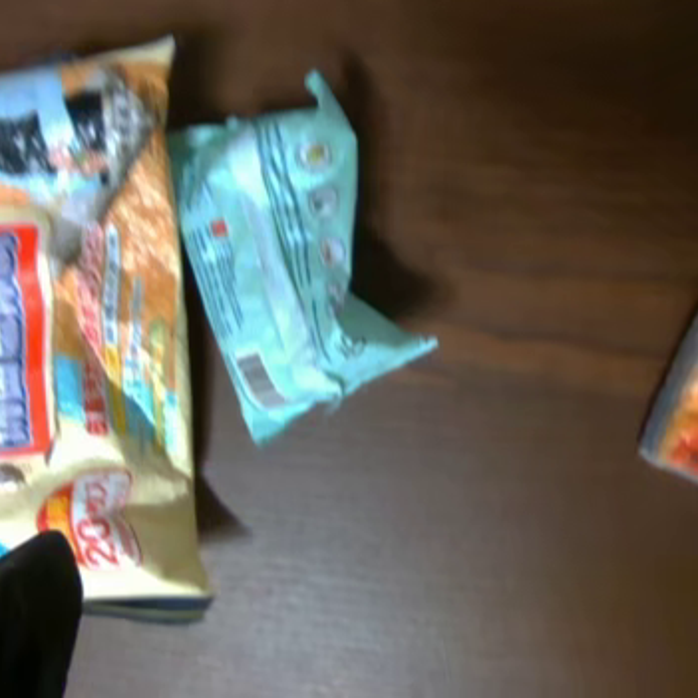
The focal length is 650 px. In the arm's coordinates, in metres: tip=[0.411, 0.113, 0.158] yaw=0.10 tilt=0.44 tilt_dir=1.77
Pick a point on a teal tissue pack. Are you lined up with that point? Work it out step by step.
Teal tissue pack: at (267, 168)
Going straight down, the gripper lands at: (394, 427)
Gap right in the picture ≈ -0.044 m
Gap up in the picture ≈ 0.095 m
Picture right, in the arm's axes = (cos(yaw), sin(yaw)) = (cos(0.10), sin(0.10)) = (0.995, 0.100)
Picture up, in the arm's axes = (-sin(yaw), cos(yaw)) = (-0.100, 0.995)
Move = gap right · picture right + gap up · picture up = -0.044 · (0.995, 0.100) + 0.095 · (-0.100, 0.995) = (-0.053, 0.090) m
New position = tip + move = (0.411, 0.113) + (-0.053, 0.090) = (0.358, 0.203) m
Length of the move = √((-0.053)² + 0.090²) = 0.104 m
Lined up (within 0.02 m)? 0.104 ≥ 0.02, so no
